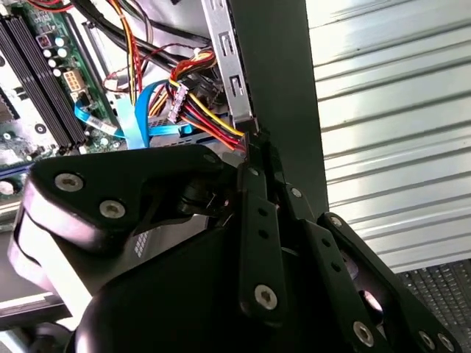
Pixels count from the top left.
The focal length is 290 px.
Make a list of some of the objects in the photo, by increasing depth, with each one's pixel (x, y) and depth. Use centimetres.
blue flat cable: [134, 137], 13.3 cm
blue flat cable: [141, 110], 15.1 cm
multicolored wire bundle: [134, 65], 24.0 cm
blue flat cable: [83, 115], 26.9 cm
blue flat cable: [85, 116], 26.9 cm
black RAM module: [18, 45], 27.6 cm
black cable: [179, 32], 29.2 cm
corrugated metal panel: [393, 77], 33.0 cm
green circuit board: [20, 145], 33.2 cm

